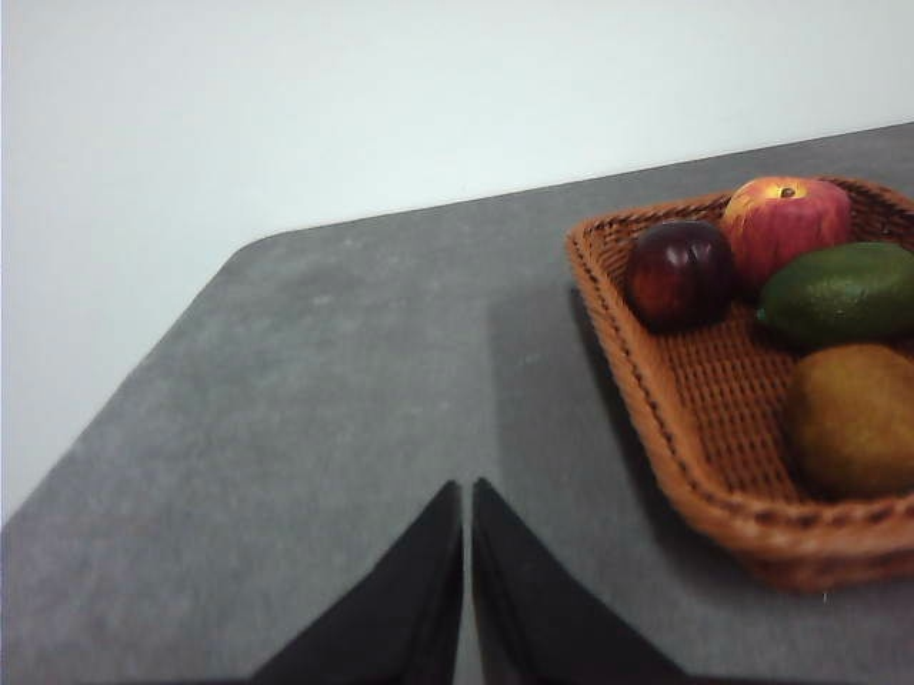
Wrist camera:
Input: Give me the depth of the green fruit. Answer in mm.
Output: approx. 316 millimetres
Input: Ignore everything else; how wide is the dark plum (mm)?
Output: approx. 61 millimetres
Input: How much distance separates the camera from the red apple (mm)?
Output: approx. 357 millimetres
Input: camera to the brownish kiwifruit distance pls
Answer in mm.
Output: approx. 243 millimetres
